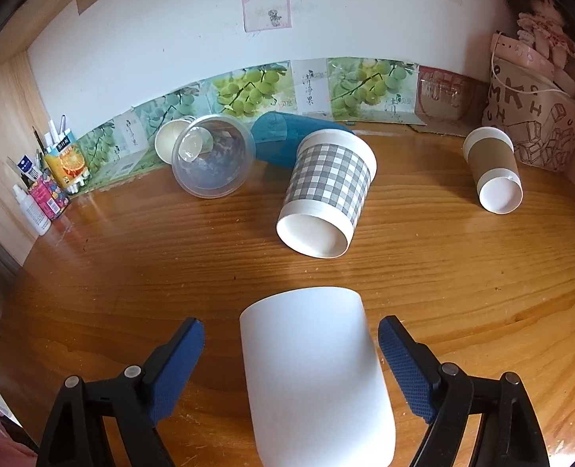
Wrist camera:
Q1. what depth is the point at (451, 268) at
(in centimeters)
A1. Depth: 16.1 cm.

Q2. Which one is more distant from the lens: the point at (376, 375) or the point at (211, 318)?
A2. The point at (211, 318) is further away.

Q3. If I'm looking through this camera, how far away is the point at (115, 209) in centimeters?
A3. About 29.4 cm.

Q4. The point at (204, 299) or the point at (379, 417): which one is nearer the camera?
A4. The point at (379, 417) is nearer.

